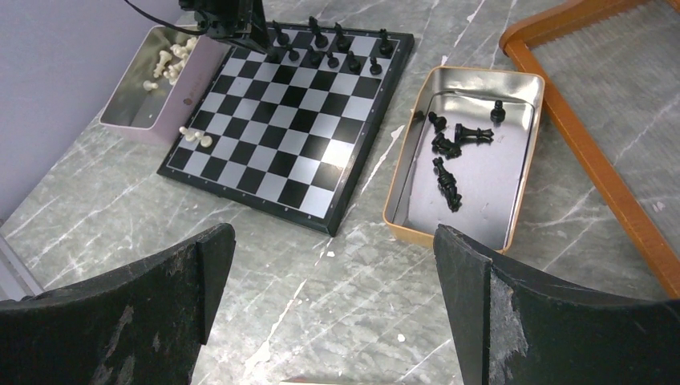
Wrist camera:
1. does the board located at (x=289, y=114) fall within 20 in of gripper tips
Write 1 for yes and 0 for no.
1
